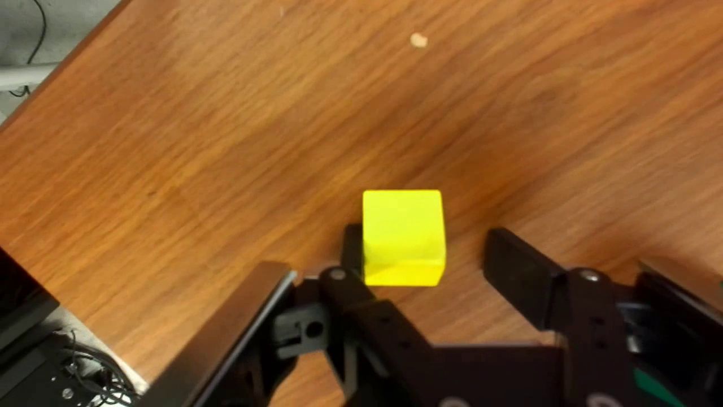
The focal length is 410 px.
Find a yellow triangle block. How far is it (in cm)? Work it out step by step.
Pixel: (403, 234)
Opposite edges: (404, 190), (404, 286)
Apparent size = 286 − 190 = 96 px
Real size ≈ 3.8 cm
Distance from the camera = focal length × real size / apparent size = 410 × 3.8 / 96 = 16.2 cm
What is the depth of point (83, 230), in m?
0.178
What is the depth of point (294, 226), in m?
0.172
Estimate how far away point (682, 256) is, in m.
0.166
